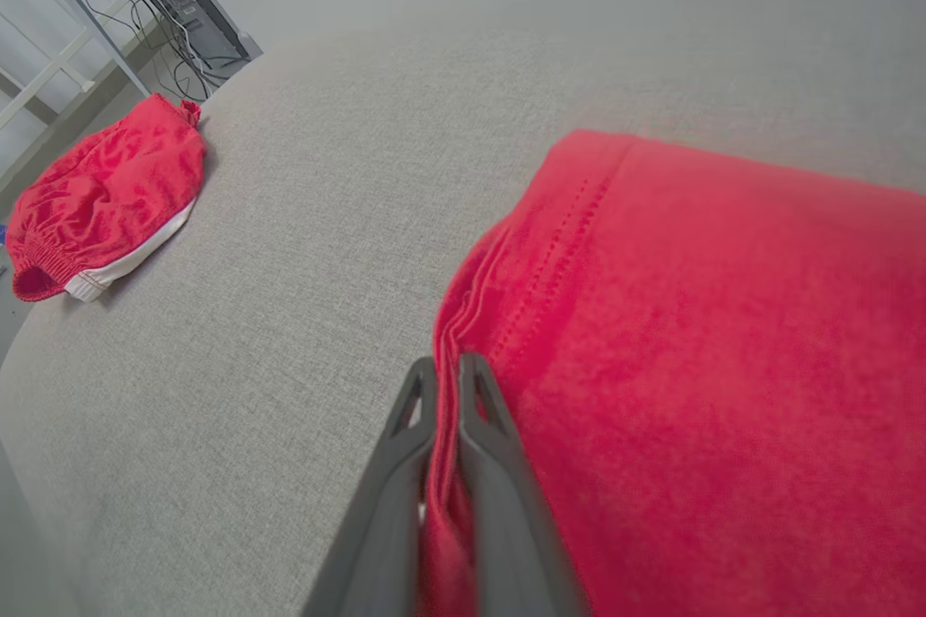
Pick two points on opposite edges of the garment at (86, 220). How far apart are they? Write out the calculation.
Real size: about 17.3 cm
Endpoints: (13, 278), (198, 134)
Size in pixels = sqrt((198 - 13)^2 + (278 - 134)^2) = 234 px
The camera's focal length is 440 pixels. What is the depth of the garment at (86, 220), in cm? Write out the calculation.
Distance from the camera = focal length * real size / size in pixels = 440 * 17.3 / 234 = 32.5 cm
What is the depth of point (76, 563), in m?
0.224
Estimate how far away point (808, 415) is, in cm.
10.8
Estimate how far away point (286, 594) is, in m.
0.156
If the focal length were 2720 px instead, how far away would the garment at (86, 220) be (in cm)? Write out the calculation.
Distance from the camera = focal length * real size / size in pixels = 2720 * 17.3 / 234 = 201.1 cm
